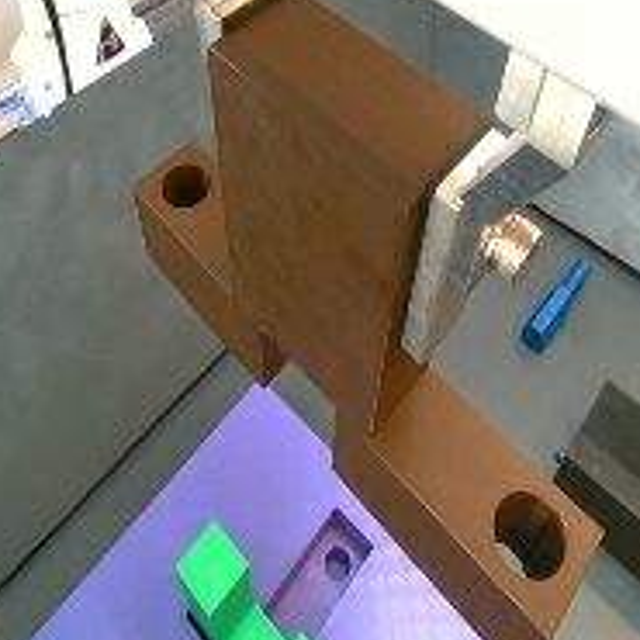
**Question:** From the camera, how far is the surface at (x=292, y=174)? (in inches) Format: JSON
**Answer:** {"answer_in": 5.3}

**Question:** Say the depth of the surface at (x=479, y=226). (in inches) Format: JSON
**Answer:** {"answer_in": 4.4}

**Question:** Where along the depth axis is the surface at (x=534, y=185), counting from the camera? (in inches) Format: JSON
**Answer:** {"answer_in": 4.0}

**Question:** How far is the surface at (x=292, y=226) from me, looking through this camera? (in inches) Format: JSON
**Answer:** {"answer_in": 5.7}

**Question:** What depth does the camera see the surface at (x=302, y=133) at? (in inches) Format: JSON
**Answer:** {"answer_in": 4.9}

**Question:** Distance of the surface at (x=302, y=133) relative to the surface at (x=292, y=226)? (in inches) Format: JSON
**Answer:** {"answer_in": 1.0}

